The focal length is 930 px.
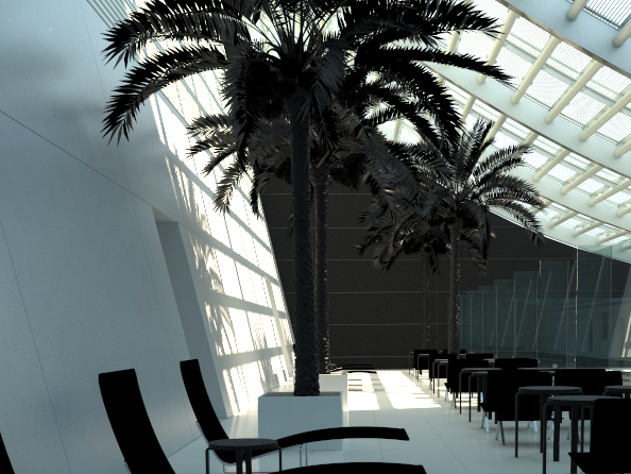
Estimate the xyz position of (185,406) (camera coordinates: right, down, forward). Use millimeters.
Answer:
(-1721, 2203, 12152)

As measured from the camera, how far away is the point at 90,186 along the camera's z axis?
10492 millimetres

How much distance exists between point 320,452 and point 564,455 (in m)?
2.83

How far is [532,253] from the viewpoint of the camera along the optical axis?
118ft

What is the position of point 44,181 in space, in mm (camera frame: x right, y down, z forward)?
(-2421, -457, 8818)

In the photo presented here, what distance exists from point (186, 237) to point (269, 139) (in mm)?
2120

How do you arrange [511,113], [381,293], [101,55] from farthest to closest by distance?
[381,293], [511,113], [101,55]

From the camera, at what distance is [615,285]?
1340 cm

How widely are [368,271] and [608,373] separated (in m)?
24.6

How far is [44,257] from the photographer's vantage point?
8.14 m

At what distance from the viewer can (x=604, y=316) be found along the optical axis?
13.6m

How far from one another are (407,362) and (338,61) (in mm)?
26557

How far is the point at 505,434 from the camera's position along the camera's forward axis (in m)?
12.3

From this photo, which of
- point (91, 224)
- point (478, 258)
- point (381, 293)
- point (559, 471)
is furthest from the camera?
point (381, 293)

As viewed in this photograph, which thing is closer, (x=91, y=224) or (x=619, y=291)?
(x=91, y=224)

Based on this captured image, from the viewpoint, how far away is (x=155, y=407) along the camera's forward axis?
10.5 meters

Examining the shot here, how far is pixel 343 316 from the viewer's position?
36107mm

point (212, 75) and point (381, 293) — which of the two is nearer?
point (212, 75)

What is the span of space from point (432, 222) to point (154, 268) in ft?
43.9

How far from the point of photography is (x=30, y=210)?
8.15 meters

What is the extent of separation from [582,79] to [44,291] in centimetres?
1484

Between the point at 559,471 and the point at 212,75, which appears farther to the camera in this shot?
the point at 212,75

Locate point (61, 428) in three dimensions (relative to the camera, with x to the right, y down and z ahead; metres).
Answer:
(-1.99, 1.49, 7.25)
